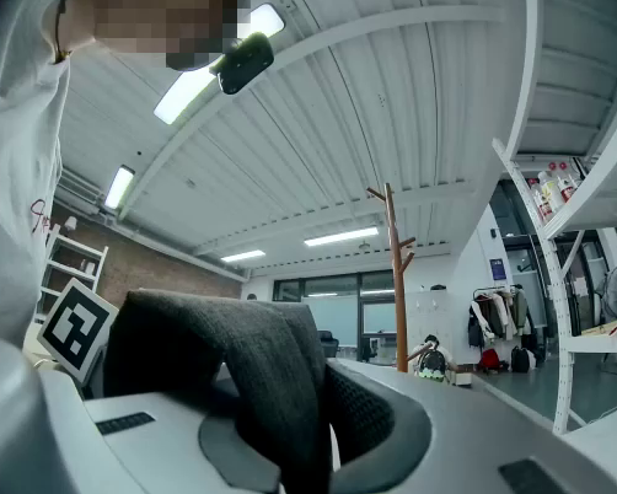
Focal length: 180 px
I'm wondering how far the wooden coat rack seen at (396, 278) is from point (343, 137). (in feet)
5.8 ft
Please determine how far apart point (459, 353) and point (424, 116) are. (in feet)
12.1 ft
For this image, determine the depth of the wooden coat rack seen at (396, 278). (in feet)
1.9 ft
